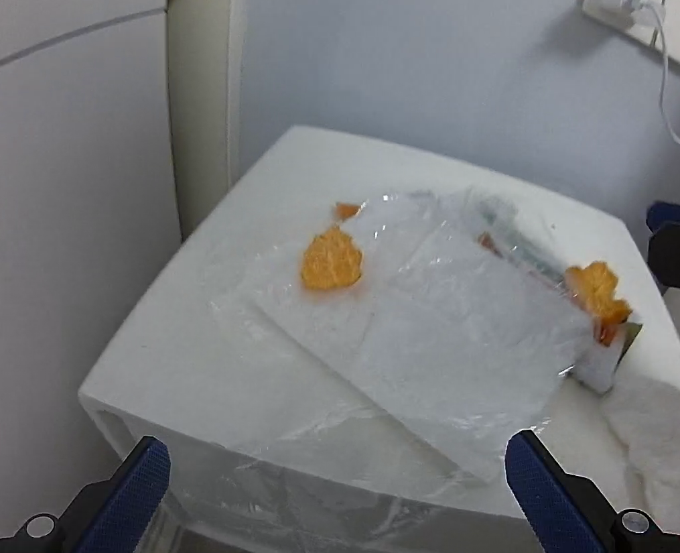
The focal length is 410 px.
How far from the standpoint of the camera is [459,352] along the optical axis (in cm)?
17.5

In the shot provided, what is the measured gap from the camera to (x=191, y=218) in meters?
0.488

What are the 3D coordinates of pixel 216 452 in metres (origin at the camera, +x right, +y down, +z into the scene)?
(-0.051, 0.072, 0.154)

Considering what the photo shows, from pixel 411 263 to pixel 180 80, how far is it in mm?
337

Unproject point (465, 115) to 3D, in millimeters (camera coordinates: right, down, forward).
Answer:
(130, -171, 395)

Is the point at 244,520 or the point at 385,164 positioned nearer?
the point at 244,520

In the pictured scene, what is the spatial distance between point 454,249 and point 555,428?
0.108 meters

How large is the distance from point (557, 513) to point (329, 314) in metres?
0.140

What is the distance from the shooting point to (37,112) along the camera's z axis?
201mm

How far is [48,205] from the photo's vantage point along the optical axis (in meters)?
0.238

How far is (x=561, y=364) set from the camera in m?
0.169

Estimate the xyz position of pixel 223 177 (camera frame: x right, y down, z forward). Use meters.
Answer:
(-0.135, -0.118, 0.459)

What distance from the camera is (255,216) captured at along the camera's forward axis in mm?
270

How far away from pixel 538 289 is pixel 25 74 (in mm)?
331

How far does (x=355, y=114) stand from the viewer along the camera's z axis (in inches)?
16.51

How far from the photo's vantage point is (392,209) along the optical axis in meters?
0.233

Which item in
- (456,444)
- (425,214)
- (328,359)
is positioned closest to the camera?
(456,444)

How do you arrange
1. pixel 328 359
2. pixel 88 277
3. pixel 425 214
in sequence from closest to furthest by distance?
1. pixel 328 359
2. pixel 425 214
3. pixel 88 277

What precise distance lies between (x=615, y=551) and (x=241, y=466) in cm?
14.5

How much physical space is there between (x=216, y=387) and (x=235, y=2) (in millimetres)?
369

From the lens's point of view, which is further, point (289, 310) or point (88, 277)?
point (88, 277)

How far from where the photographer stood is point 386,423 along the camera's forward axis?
0.549 ft
